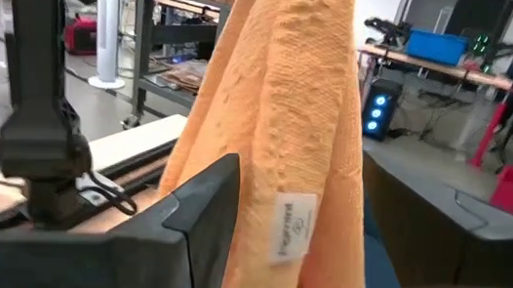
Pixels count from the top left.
(1) Point to a small white sewn label.
Solution: column 293, row 228
